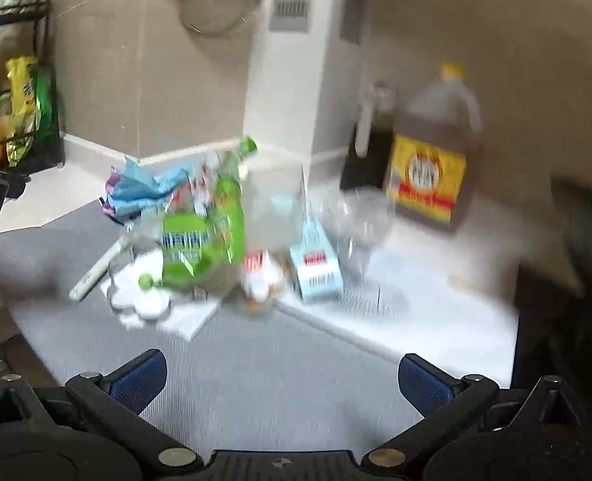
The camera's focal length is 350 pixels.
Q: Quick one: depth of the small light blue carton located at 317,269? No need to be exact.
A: 33 cm
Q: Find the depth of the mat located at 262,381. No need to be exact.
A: 24 cm
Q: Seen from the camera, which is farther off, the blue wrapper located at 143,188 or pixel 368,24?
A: pixel 368,24
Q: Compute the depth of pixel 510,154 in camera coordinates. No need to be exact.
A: 52 cm
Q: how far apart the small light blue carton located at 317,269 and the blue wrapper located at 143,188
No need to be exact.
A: 25 cm
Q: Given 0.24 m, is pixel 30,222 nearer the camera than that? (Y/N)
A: N
